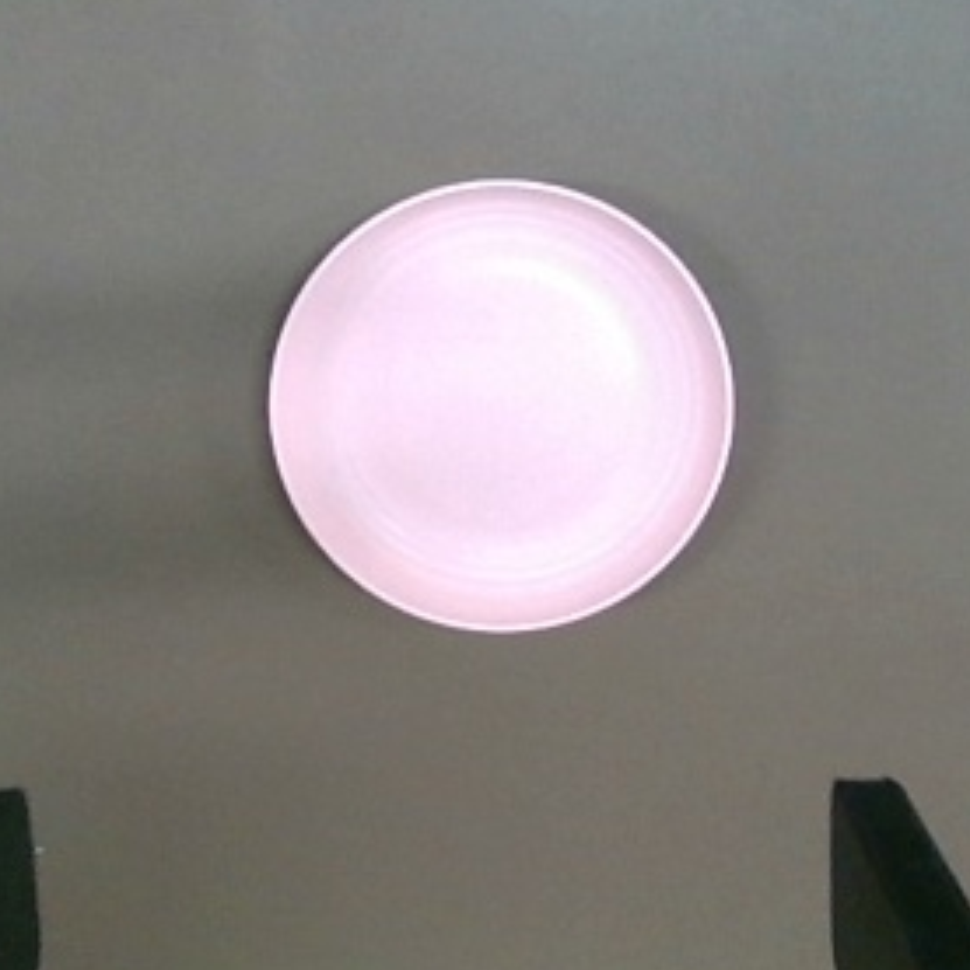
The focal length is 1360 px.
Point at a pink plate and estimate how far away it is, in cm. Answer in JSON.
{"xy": [502, 372], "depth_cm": 58.9}
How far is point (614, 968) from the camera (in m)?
0.644
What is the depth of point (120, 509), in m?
0.610
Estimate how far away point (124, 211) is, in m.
0.589
